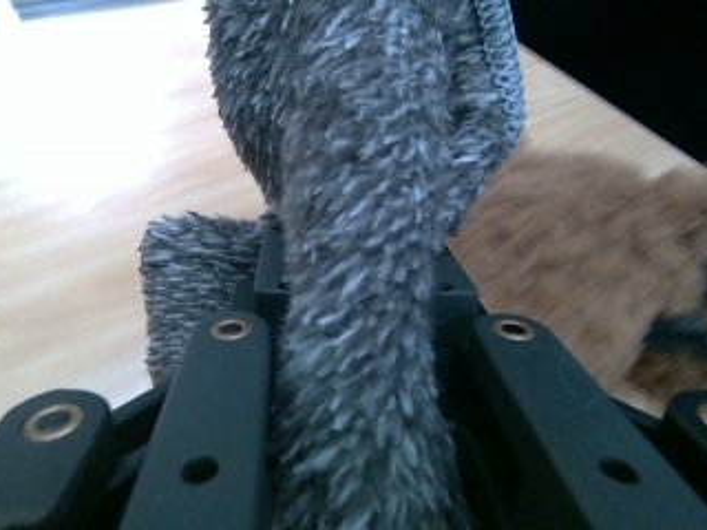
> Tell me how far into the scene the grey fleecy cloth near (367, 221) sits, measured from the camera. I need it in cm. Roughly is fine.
7 centimeters
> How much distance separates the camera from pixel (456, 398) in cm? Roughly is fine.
8 centimeters
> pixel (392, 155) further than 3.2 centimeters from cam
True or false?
True
